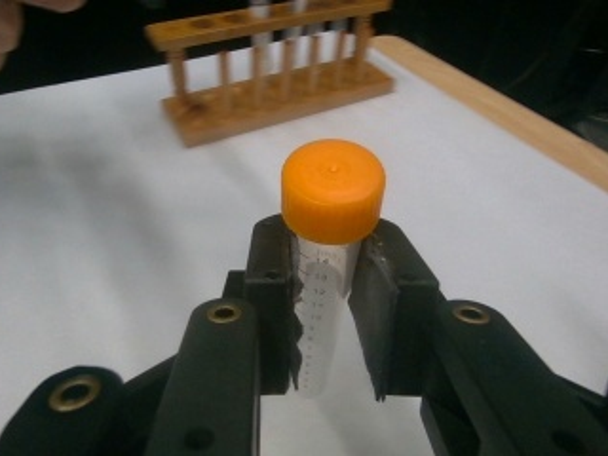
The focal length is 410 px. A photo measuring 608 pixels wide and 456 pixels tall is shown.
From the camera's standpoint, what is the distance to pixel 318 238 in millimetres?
74

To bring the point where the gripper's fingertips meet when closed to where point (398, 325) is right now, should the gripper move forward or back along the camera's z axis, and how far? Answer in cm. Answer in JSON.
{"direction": "back", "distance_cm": 3.6}

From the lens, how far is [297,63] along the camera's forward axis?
0.489 metres

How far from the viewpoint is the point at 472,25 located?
53.27 inches

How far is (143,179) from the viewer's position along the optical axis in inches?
13.03

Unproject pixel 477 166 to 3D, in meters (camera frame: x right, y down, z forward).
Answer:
(0.154, -0.055, 0.374)

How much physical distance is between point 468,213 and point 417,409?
168 millimetres

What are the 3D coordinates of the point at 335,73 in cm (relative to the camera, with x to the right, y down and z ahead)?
(3.1, -15.4, 41.2)

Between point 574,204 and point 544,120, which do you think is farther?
point 544,120

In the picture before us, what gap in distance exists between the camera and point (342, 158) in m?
0.075

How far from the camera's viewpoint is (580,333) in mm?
262

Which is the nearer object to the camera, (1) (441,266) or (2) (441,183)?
(1) (441,266)

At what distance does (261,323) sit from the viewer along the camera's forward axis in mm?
77

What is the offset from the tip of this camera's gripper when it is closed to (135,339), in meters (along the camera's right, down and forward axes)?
(-0.101, 0.056, 0.122)

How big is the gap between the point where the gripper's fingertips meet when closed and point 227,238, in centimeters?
19.0

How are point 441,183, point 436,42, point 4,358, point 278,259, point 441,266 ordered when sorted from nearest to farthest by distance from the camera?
point 278,259
point 4,358
point 441,266
point 441,183
point 436,42

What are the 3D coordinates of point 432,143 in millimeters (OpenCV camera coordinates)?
(120, -80, 395)

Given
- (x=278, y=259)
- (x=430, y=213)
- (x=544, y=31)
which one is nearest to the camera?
(x=278, y=259)

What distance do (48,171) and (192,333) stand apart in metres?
0.333

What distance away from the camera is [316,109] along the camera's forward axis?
16.28 inches

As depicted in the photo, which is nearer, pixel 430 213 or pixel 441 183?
pixel 430 213

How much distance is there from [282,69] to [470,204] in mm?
203

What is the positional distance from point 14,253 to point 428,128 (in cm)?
36.9

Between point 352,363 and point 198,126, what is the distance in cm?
24.4

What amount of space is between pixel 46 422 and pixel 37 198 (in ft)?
1.027

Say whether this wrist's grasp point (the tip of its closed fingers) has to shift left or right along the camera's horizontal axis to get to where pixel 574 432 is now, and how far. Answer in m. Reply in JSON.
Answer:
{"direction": "right", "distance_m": 0.029}

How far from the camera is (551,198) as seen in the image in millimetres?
351
